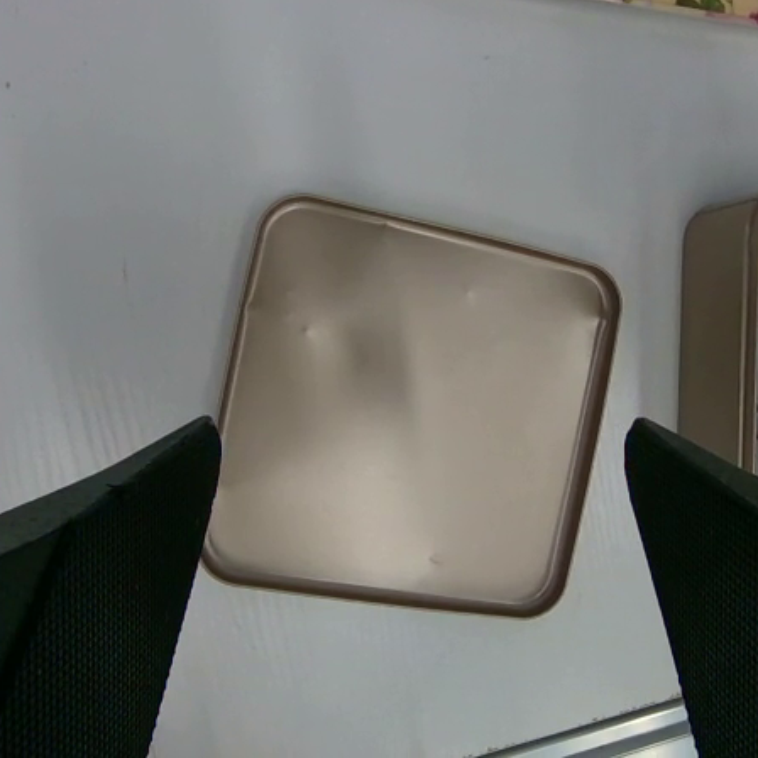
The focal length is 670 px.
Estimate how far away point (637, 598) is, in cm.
36.5
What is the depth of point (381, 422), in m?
0.329
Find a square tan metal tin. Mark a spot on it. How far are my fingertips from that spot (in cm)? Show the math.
Where the fingertips would meet: at (421, 437), depth ≈ 14.9 cm
Square tan metal tin: at (418, 384), depth ≈ 33.2 cm
Forward = object depth - fingertip depth = 33.2 - 14.9 = 18.3 cm
Right of the fingertips ≈ -0.5 cm
Down from the fingertips ≈ -0.4 cm
Total distance = sqrt(forward^2 + right^2 + down^2) = sqrt(18.3^2 + (-0.5)^2 + (-0.4)^2) = 18.3 cm
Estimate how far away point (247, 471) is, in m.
0.316
